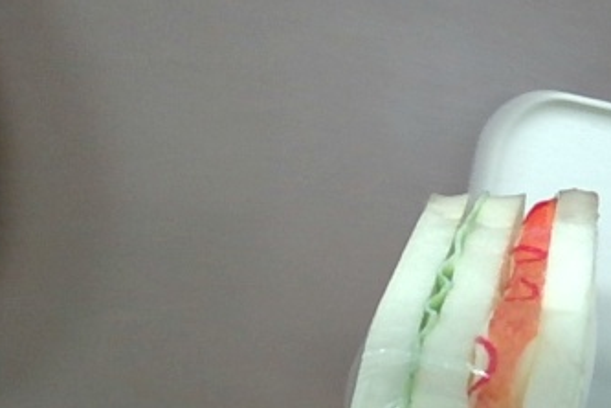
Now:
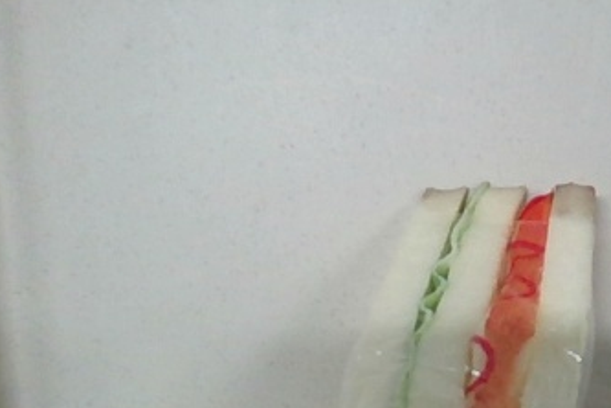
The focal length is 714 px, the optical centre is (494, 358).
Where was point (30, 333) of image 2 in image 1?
hidden
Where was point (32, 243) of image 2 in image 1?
hidden
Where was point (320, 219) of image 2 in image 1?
out of view
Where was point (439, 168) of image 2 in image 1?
out of view
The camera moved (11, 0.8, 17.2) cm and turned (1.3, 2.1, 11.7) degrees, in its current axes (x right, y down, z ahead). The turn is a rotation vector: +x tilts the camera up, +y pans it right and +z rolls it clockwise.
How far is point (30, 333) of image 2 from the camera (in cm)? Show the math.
In image 1: hidden, so can't triangulate
Depth ≈ 20.3 cm
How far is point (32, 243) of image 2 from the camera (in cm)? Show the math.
In image 1: hidden, so can't triangulate
Depth ≈ 19.9 cm
